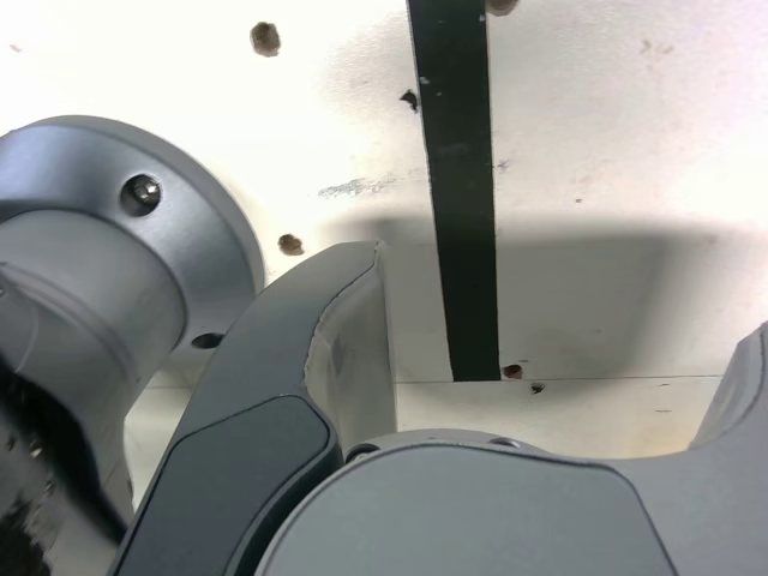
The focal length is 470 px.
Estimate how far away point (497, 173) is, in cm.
14.6
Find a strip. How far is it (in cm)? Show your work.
Pixel: (462, 179)
Endpoints: (431, 192), (493, 185)
Span in the image = √((493 − 431)² + (192 − 185)²) = 62 px
True span ≈ 2.0 cm
Distance from the camera = focal length × true span ÷ span in the image = 470 × 2.0 ÷ 62 = 15.2 cm
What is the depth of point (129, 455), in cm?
26.8
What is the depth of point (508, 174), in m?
0.15
